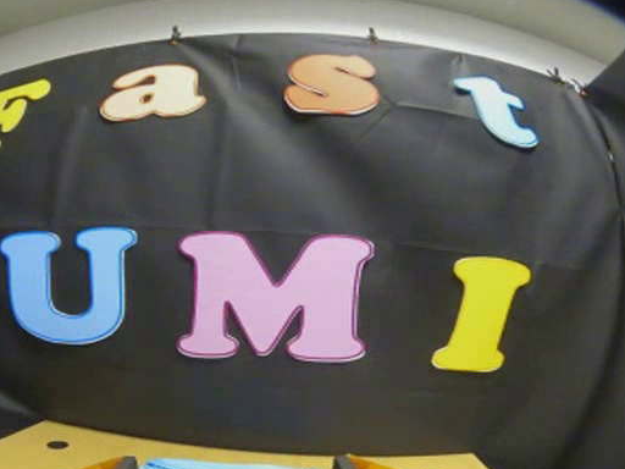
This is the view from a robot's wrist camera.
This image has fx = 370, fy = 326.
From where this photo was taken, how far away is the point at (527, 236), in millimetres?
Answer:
739 millimetres or so.
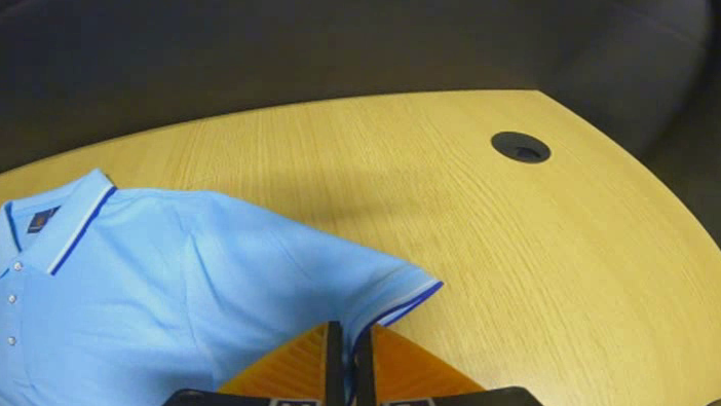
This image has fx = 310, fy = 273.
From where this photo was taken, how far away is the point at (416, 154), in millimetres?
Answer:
261 millimetres or so.
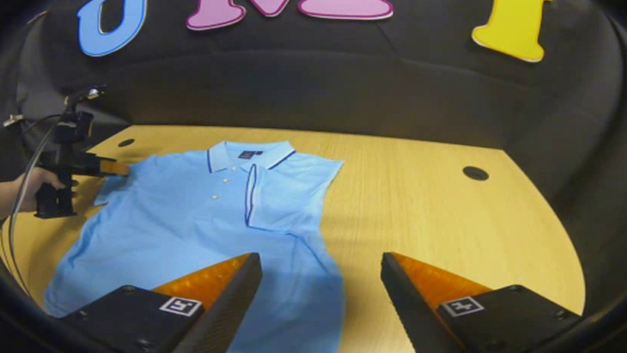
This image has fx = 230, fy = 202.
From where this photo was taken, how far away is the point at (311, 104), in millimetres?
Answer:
491 millimetres or so.
